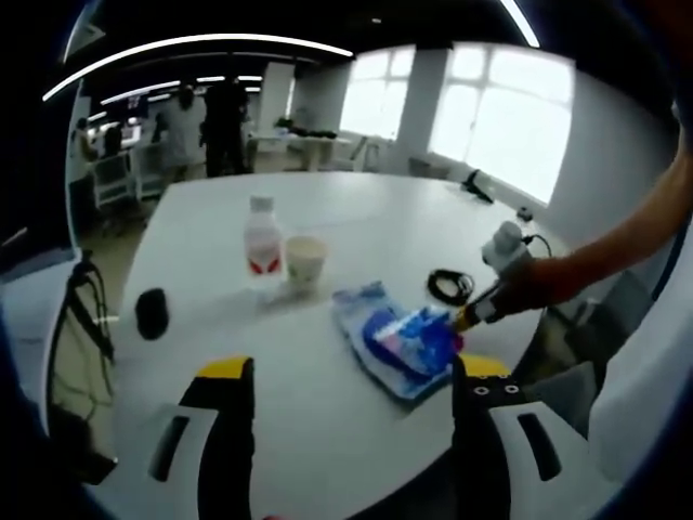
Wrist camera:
depth check: the spot at x=487, y=91 beyond the spot at x=443, y=268? Write 1 for yes and 0 for no. -> 1
Which of the spot at x=494, y=101 and the spot at x=286, y=109 is the camera farther from? -> The spot at x=286, y=109.
What distance separates the spot at x=286, y=109 from the spot at x=338, y=66, in centimetres? -> 174 centimeters.
Of the two, the spot at x=338, y=66 and the spot at x=395, y=145, which is closest to the camera? -> The spot at x=395, y=145.
What's the distance from my viewpoint to the spot at x=341, y=299, in centimetres? -> 37 centimeters.
What's the distance between the spot at x=487, y=91 and the spot at x=395, y=145, in centimetres? -> 174 centimeters.
Tell me how far it is between the spot at x=443, y=268 and the spot at x=341, y=299. In centimetres, please. -> 31 centimeters.
